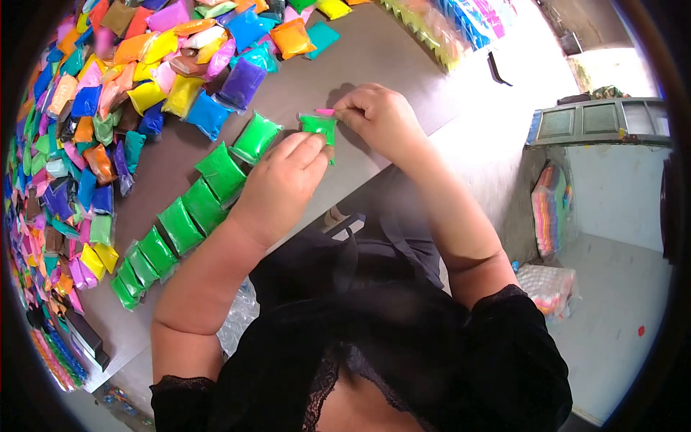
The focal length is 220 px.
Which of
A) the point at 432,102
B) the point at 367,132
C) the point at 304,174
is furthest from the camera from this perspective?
the point at 432,102

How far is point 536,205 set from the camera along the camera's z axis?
134.2 cm

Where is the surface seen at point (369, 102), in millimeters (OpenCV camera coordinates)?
(31, -118, 226)

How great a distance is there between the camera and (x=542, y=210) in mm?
1299

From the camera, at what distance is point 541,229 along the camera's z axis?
4.494 ft

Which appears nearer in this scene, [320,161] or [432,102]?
[320,161]

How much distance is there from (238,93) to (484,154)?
55.74 inches

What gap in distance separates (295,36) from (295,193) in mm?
222

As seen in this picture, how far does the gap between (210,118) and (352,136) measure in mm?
199

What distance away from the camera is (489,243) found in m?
0.25

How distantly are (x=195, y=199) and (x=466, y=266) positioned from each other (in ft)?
1.25

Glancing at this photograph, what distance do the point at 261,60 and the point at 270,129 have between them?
108 mm

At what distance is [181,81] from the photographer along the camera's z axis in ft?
0.67

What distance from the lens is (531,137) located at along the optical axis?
1.24 metres

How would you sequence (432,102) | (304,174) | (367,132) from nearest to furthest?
(304,174), (367,132), (432,102)

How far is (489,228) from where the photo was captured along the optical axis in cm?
24.8

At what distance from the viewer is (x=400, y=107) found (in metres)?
0.22

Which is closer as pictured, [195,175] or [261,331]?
[195,175]

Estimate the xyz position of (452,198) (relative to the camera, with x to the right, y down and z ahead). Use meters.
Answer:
(0.133, -0.012, 0.243)

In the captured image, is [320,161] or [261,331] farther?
[261,331]

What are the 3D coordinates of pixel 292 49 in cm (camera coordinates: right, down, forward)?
(-6.6, -21.4, 23.5)

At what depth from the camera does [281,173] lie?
0.21 meters

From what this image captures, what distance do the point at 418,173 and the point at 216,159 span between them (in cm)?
25.0
